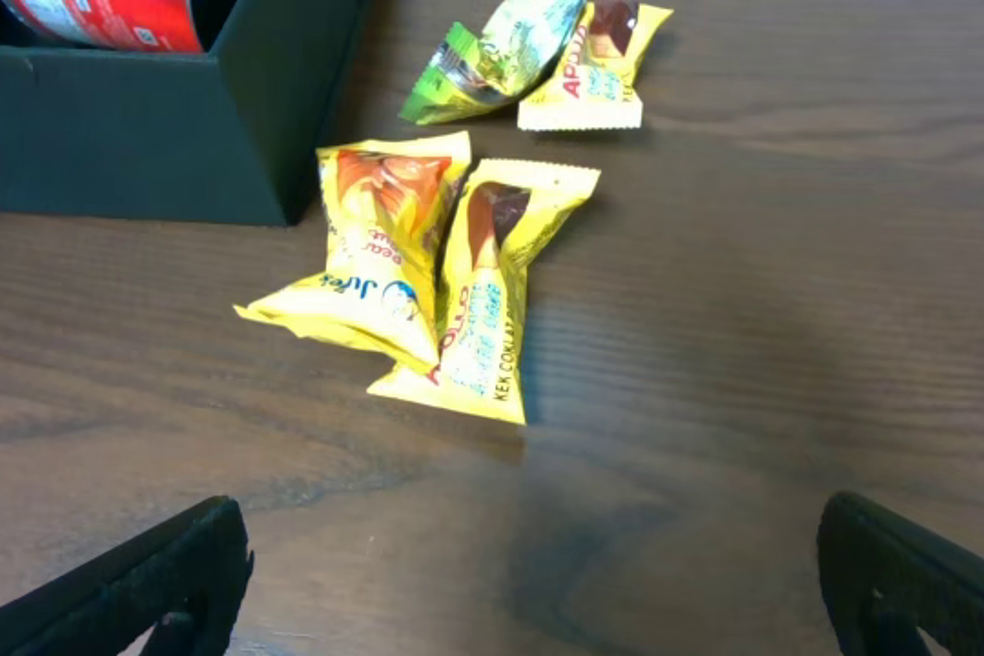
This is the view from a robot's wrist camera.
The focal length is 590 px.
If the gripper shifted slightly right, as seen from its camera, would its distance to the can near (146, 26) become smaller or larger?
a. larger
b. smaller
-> a. larger
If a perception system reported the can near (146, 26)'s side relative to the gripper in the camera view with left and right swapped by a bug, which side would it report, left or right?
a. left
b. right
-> b. right
